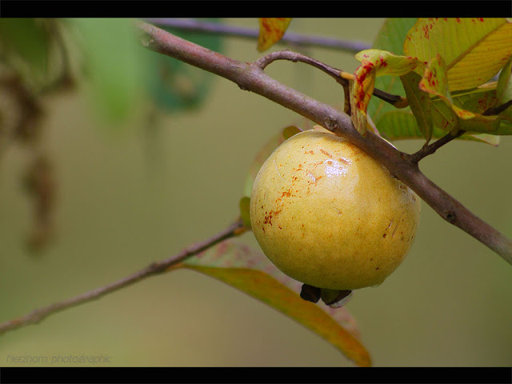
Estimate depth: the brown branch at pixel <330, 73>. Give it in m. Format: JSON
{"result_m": 0.268}
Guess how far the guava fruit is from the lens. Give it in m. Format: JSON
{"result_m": 0.260}
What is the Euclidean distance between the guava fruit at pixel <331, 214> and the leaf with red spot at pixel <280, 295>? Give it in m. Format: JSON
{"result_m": 0.091}
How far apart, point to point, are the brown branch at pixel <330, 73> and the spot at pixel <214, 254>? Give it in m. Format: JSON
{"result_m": 0.119}
